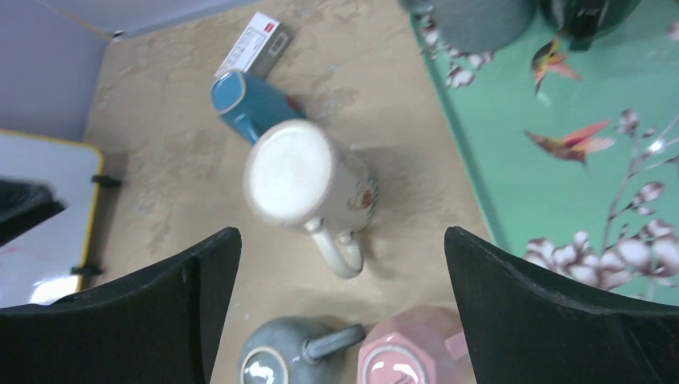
Prompt: distance from the surface at (x=41, y=106) to the surface at (x=18, y=63)?
(a) 110 millimetres
(b) 76 millimetres
Response: b

Prompt: Measure the straight-line distance from the surface at (x=202, y=273) to the surface at (x=150, y=272). I need it in mm. A rough figure will do.
Response: 17 millimetres

Prompt: Which object, the surface at (x=202, y=273) or the surface at (x=18, y=63), has more distance to the camera?
(a) the surface at (x=202, y=273)
(b) the surface at (x=18, y=63)
Response: b

